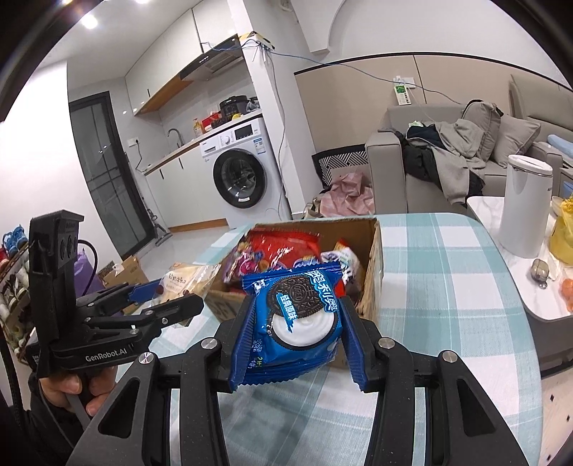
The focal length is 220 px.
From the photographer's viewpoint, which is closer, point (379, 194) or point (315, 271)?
point (315, 271)

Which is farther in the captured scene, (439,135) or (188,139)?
(188,139)

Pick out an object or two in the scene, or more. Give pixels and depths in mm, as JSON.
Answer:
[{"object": "blue cookie pack", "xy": [290, 318], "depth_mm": 102}]

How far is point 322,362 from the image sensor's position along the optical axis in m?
0.104

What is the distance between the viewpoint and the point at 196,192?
197.9cm

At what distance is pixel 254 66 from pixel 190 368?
5.355ft

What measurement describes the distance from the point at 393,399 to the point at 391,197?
129.1 centimetres

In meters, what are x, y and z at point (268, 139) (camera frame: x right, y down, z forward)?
(-0.199, -0.770, 1.414)

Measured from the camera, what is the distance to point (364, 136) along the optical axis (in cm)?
169.7

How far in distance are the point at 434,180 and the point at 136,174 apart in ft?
9.415

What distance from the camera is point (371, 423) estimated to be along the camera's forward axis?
15.0cm

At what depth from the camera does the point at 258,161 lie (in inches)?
58.13

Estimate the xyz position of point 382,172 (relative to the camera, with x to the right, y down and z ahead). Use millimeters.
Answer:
(473, -421, 1104)

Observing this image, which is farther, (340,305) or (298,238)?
(298,238)

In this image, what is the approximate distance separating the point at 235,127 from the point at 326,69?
0.965 meters

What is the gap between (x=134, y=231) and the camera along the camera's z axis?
2.104 meters

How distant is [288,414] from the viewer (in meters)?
0.181

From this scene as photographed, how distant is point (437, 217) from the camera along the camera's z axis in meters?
0.425
